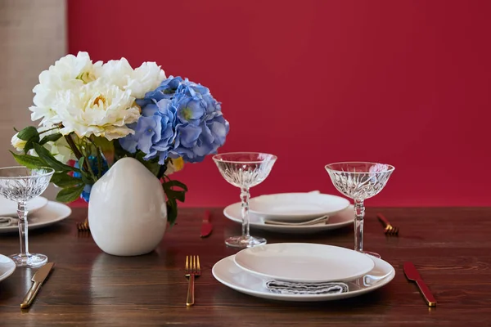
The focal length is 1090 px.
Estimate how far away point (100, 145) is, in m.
1.814
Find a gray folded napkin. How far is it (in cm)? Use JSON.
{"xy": [306, 288], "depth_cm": 156.0}
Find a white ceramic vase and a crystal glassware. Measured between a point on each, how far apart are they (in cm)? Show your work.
White ceramic vase: pixel (128, 210), depth: about 180.8 cm
Crystal glassware: pixel (359, 189), depth: about 178.2 cm
Gap in the image plane: about 38.4 cm
Depth gap = 180.8 - 178.2 = 2.6 cm
Distance = sqrt(gap in the image plane^2 + depth gap^2) = sqrt(38.4^2 + 2.6^2) = 38.5 cm
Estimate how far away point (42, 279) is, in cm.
165.4
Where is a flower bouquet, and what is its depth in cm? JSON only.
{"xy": [117, 124], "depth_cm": 174.8}
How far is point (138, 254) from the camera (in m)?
1.832
